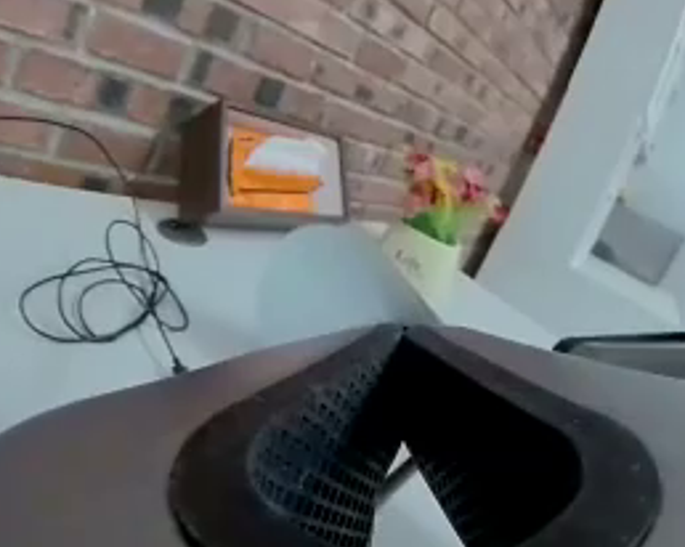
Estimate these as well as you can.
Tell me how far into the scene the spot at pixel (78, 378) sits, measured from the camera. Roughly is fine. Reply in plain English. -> The distance between the lens and the spot at pixel (78, 378) is 25 cm.
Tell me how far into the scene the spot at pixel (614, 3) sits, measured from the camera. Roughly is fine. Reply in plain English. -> The spot at pixel (614, 3) lies at roughly 87 cm from the camera.
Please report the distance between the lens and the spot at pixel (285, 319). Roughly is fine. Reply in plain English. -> Seen from the camera, the spot at pixel (285, 319) lies at a depth of 31 cm.
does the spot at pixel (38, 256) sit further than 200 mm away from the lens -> yes
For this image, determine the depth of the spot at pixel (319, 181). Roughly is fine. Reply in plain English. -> The camera is separated from the spot at pixel (319, 181) by 52 cm.
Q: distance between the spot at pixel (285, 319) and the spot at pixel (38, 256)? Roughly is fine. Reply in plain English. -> Straight-line distance, the spot at pixel (285, 319) to the spot at pixel (38, 256): 21 cm.
